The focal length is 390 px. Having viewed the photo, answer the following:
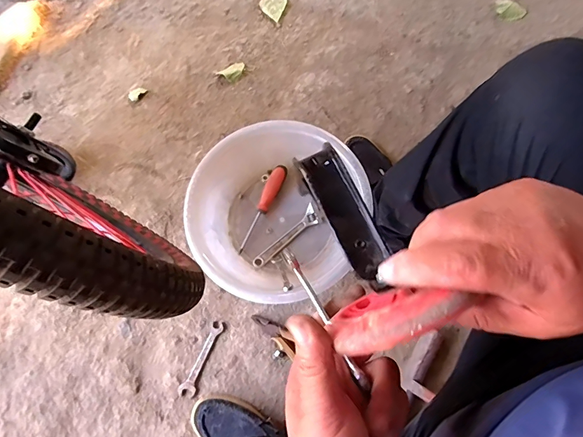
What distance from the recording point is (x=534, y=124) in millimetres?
352

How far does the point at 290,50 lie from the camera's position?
0.949 metres

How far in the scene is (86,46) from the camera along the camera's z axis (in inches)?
37.99

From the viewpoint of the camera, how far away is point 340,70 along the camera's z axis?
0.926m

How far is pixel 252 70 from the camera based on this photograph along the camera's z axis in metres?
0.926

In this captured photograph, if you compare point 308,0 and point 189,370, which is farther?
point 308,0

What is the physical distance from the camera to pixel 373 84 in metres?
0.903

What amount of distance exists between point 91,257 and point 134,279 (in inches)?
1.54

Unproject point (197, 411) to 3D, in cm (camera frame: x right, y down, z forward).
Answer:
(-17.0, 35.0, 71.1)

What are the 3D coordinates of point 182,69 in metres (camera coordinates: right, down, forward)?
(-0.264, -0.359, 0.947)

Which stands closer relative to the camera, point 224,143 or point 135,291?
point 135,291

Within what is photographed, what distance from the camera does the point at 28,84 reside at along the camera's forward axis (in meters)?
0.925

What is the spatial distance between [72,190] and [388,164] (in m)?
0.578

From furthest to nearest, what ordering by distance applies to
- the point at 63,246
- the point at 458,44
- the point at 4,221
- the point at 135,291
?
1. the point at 458,44
2. the point at 135,291
3. the point at 63,246
4. the point at 4,221

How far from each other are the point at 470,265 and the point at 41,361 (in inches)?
34.49

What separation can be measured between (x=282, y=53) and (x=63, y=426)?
91.5cm

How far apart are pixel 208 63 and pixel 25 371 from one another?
77.0 centimetres

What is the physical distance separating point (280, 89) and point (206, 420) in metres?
0.710

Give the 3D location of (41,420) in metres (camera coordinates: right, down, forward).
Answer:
(-0.473, 0.383, 0.742)

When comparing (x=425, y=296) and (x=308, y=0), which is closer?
(x=425, y=296)

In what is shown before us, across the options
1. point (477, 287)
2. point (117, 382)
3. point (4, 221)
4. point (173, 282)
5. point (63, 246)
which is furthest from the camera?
point (117, 382)

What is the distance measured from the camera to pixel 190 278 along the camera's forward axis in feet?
1.227

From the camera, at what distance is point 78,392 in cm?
75.5
